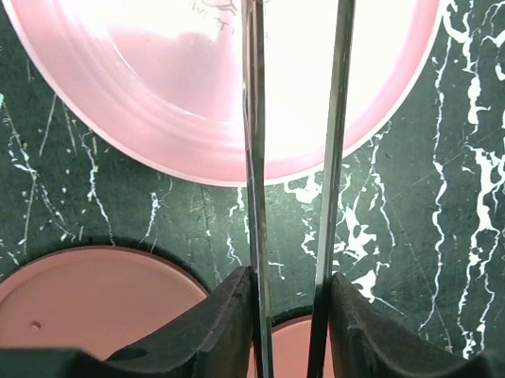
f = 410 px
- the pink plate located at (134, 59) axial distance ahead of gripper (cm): 10.8
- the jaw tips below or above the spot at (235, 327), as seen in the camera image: above
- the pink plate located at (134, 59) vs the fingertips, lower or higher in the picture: higher
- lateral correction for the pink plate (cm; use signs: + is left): 7.6
